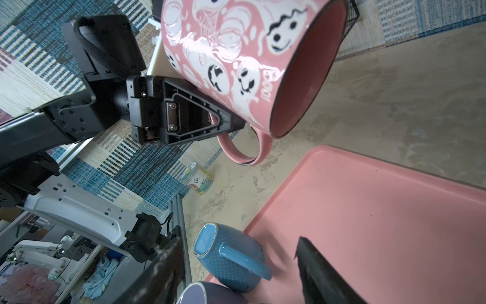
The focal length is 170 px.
Operator: Given that the blue mug at (228, 252) won't move, must the pink tray at (393, 223) go left or right to reach it?
1) right 2) left
Robot: 2) left
Operator: Look at the pink tray at (393, 223): is the pink mug at (255, 51) to its left or its right in the photo?
1) right 2) left
Robot: 2) left
Operator: Measured from the camera, is the pink tray at (393, 223) farther or closer than the pink mug at (255, 51)?
1) closer 2) farther
Robot: 2) farther
Operator: Destination is the blue mug at (228, 252). Moving the pink mug at (255, 51) there: closer to the camera or farther from the camera?
1) farther 2) closer
Robot: 1) farther
Operator: robot gripper, avoid the blue mug at (228, 252): which vertical image direction?
1) down 2) up
Robot: 2) up
